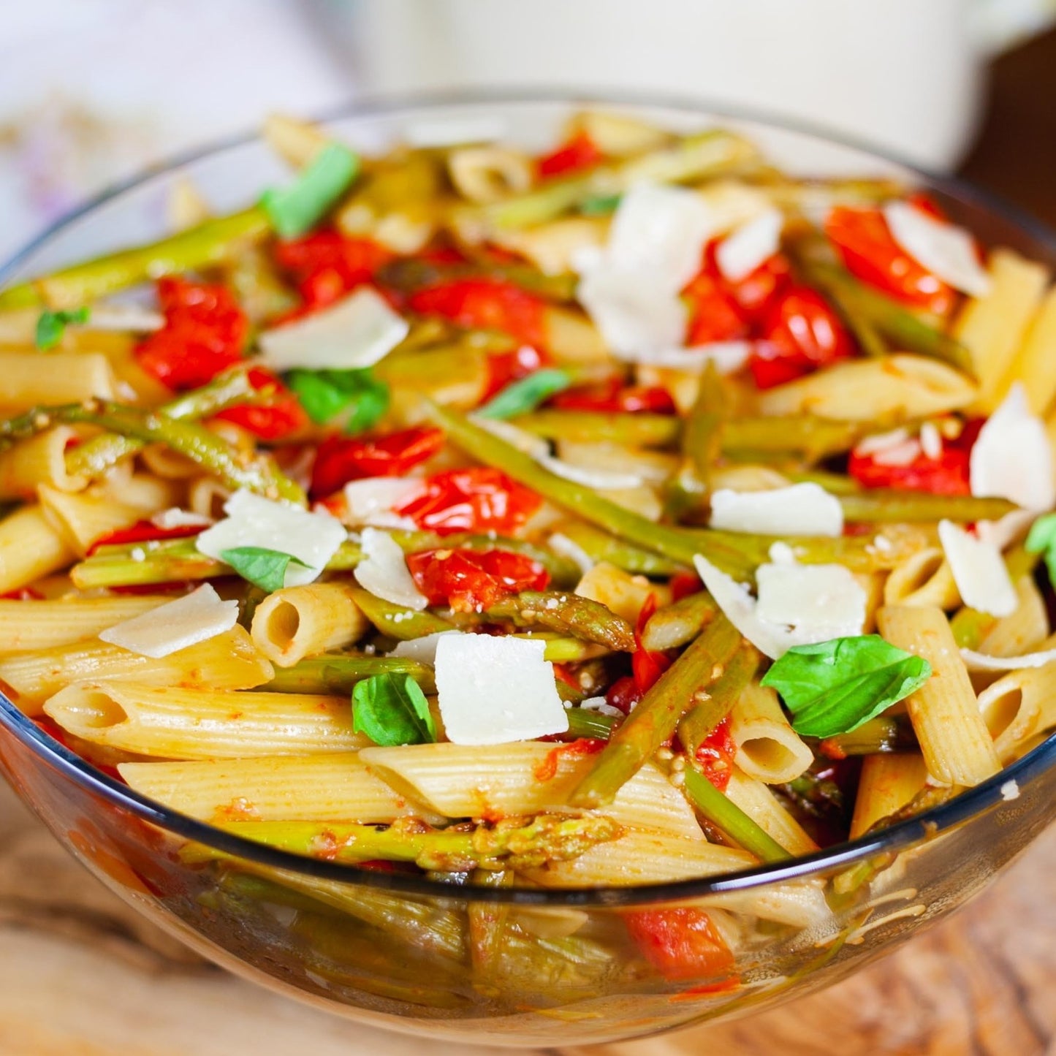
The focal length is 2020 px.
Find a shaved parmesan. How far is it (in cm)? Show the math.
Location: (788, 602)
Edge pixels: (712, 595), (864, 610)
Span in pixels = √((864 − 712)² + (610 − 595)²) = 153 px
True span ≈ 2.7 cm
Depth = focal length × true span / span in pixels = 2020 × 2.7 / 153 = 35.6 cm
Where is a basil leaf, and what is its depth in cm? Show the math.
Location: (844, 681)
Edge pixels: (761, 683), (930, 666)
Span in pixels = √((930 − 761)² + (683 − 666)²) = 170 px
True span ≈ 2.8 cm
Depth = focal length × true span / span in pixels = 2020 × 2.8 / 170 = 33.3 cm
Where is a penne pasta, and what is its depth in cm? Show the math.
Location: (205, 723)
Edge pixels: (43, 709), (367, 742)
Span in pixels = √((367 − 43)² + (742 − 709)²) = 326 px
True span ≈ 5.3 cm
Depth = focal length × true span / span in pixels = 2020 × 5.3 / 326 = 32.8 cm
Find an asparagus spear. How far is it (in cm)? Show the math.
Location: (439, 842)
Edge pixels: (224, 827), (617, 837)
Span in pixels = √((617 − 224)² + (837 − 827)²) = 393 px
True span ≈ 6.1 cm
Depth = focal length × true span / span in pixels = 2020 × 6.1 / 393 = 31.4 cm
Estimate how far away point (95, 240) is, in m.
0.446
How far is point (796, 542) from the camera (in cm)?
36.6
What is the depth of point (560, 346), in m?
0.428
